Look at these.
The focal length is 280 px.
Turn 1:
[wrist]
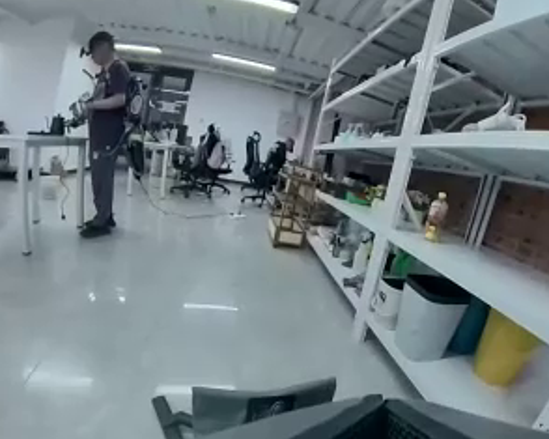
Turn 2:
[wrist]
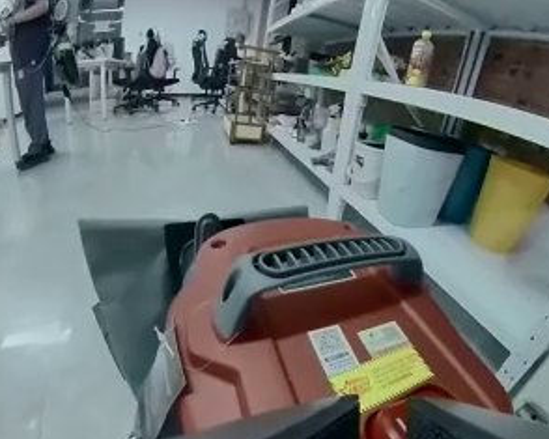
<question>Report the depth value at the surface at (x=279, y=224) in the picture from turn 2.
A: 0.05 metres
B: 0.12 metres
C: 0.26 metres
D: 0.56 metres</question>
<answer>C: 0.26 metres</answer>
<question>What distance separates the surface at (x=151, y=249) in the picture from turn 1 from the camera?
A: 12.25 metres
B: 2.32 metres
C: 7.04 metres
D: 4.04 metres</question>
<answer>B: 2.32 metres</answer>
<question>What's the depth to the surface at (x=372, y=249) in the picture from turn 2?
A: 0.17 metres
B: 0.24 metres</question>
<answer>A: 0.17 metres</answer>
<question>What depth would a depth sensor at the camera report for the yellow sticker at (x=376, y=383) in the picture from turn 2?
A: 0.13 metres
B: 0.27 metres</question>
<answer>A: 0.13 metres</answer>
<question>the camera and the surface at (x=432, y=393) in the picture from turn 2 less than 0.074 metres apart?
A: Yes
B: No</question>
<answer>B: No</answer>
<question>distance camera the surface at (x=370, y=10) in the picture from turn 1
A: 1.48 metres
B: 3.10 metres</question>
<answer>B: 3.10 metres</answer>
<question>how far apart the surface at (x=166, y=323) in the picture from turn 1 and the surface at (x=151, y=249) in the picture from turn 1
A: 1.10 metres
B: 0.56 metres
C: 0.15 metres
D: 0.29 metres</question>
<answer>A: 1.10 metres</answer>
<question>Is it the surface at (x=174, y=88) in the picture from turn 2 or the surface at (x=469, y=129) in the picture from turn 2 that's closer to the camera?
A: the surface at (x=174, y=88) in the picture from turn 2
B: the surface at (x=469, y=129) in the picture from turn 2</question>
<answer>B: the surface at (x=469, y=129) in the picture from turn 2</answer>
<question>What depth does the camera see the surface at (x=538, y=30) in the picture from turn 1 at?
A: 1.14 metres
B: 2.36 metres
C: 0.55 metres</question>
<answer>C: 0.55 metres</answer>
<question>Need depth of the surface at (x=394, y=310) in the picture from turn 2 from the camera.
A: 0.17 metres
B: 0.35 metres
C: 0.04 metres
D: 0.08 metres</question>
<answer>A: 0.17 metres</answer>
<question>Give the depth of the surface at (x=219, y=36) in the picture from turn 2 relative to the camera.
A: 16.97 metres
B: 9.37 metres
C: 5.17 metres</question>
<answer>C: 5.17 metres</answer>
